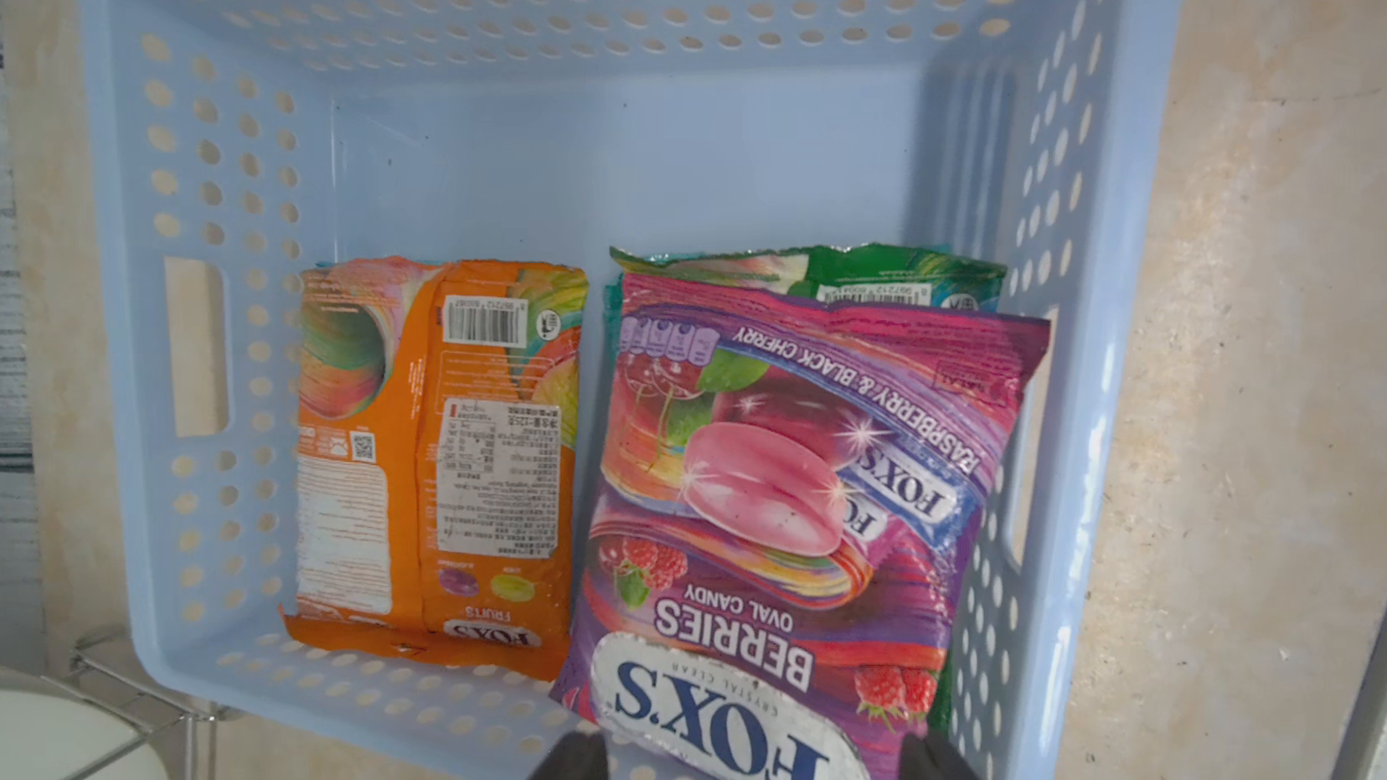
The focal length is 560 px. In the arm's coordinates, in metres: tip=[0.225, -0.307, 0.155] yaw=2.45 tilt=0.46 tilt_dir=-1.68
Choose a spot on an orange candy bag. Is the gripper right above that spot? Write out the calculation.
Orange candy bag: pixel (461, 423)
Where the gripper would land: (799, 590)
Gap right in the image ≈ -0.142 m
Gap up in the image ≈ 0.041 m
Image right, in the arm's axes = (cos(yaw), sin(yaw)) = (cos(2.45), sin(2.45)) = (-0.770, 0.638)
Image up, in the arm's axes = (-sin(yaw), cos(yaw)) = (-0.638, -0.770)
Move = gap right · image right + gap up · image up = -0.142 · (-0.770, 0.638) + 0.041 · (-0.638, -0.770) = (0.083, -0.122) m
Target = tip + move = (0.225, -0.307) + (0.083, -0.122) = (0.308, -0.429) m
Distance to move = √(0.083² + (-0.122)²) = 0.148 m
Lined up (within 0.02 m)? 0.148 ≥ 0.02, so no
